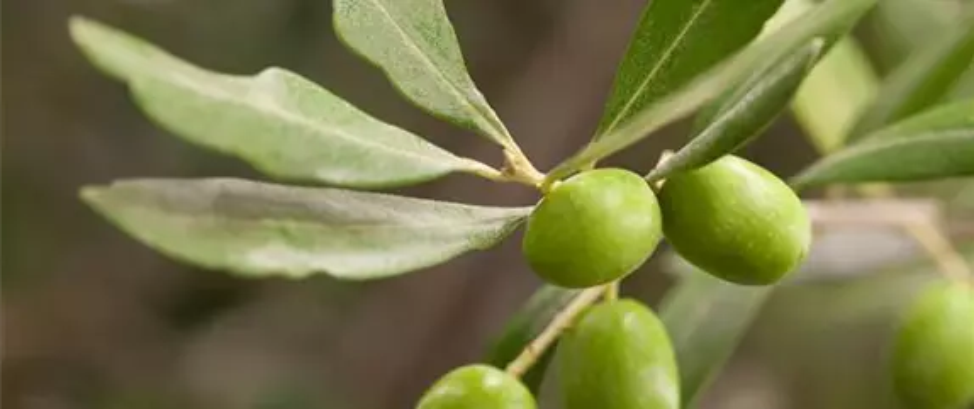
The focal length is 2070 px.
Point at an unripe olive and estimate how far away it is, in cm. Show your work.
Pixel: (735, 221)
Edges: (660, 190), (806, 252)
Apparent size = √((806 - 660)² + (252 - 190)²) = 159 px
Physical size ≈ 1.9 cm
Depth = focal length · physical size / apparent size = 2070 · 1.9 / 159 = 24.7 cm
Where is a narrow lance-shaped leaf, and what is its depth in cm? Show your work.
Pixel: (299, 226)
Edges: (82, 196), (516, 226)
Apparent size = √((516 - 82)² + (226 - 196)²) = 435 px
Physical size ≈ 5.2 cm
Depth = focal length · physical size / apparent size = 2070 · 5.2 / 435 = 24.7 cm
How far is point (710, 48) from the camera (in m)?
0.25
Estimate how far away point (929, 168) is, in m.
0.29
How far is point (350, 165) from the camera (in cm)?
23.7
